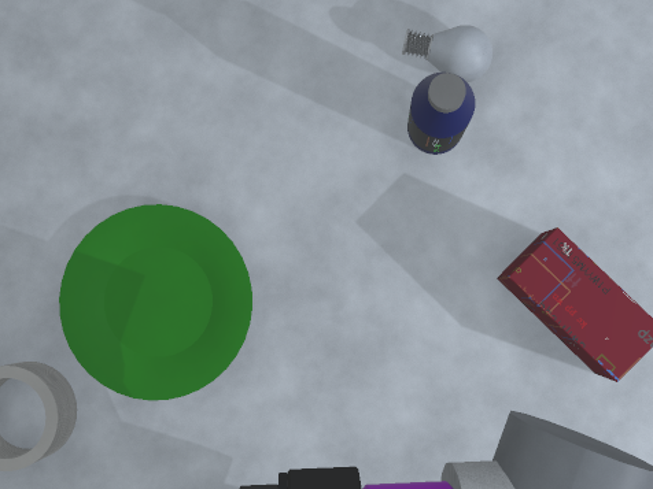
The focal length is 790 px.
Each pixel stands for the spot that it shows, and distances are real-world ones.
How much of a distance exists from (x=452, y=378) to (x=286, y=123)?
301 mm

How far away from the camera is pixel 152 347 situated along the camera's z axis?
0.787 meters

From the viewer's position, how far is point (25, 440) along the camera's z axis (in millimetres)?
794

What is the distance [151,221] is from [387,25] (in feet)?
1.002

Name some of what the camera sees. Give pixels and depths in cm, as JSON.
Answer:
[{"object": "plate", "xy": [155, 302], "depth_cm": 78.9}, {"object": "bottle", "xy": [439, 113], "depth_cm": 66.2}, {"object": "box", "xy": [582, 304], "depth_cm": 69.2}]

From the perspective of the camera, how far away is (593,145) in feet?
2.535

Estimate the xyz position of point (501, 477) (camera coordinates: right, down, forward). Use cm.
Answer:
(11.3, 15.1, 51.0)

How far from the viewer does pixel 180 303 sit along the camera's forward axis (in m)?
0.787

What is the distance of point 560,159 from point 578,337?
0.185 m

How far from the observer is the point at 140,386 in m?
0.776

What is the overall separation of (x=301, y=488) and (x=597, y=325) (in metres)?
0.316

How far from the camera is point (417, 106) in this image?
67.9cm

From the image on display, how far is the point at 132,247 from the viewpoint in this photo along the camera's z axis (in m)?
0.792

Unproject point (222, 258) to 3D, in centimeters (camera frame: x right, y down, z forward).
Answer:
(-10.2, 1.3, 77.9)

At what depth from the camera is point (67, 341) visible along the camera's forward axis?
78.3cm
